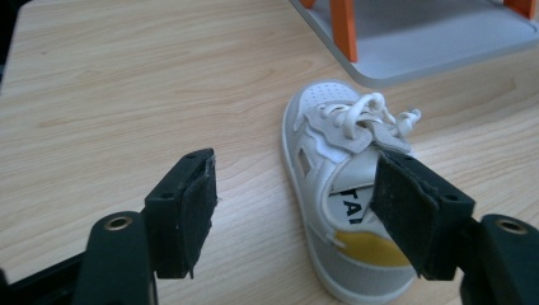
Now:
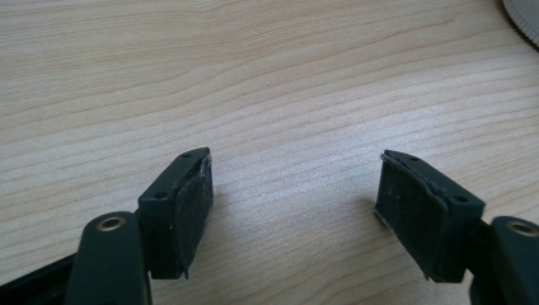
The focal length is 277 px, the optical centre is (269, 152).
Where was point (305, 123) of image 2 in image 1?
hidden
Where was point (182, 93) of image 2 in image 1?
[235, 177]
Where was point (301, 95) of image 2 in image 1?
hidden
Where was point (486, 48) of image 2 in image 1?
[424, 133]
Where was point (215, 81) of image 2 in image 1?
[255, 167]
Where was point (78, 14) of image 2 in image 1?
[152, 119]
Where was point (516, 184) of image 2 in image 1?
hidden
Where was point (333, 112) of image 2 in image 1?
hidden
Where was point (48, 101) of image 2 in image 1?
[149, 187]
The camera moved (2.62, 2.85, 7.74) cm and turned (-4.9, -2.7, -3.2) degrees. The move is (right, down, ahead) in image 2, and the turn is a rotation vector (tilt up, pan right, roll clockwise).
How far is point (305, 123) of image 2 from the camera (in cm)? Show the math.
Match in image 1: hidden, so can't triangulate
Depth by eye ≈ 12.5 cm
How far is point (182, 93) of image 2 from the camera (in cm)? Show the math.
Match in image 1: (235, 177)
Lens distortion: small
Without the rotation = (235, 177) rotated by (4.9, 2.7, 3.2) degrees = (248, 152)
Parallax in x = 248 − 182 = 66 px
Pixels from centre = 248 − 269 = -21 px
Depth = (focal length × move right − pixels from centre × move ahead) / parallax = (277 × 2.62 − (-21) × 7.74) / 66 = (725.74 − (-162.54)) / 66 = 888.28 / 66 = 13.5 cm
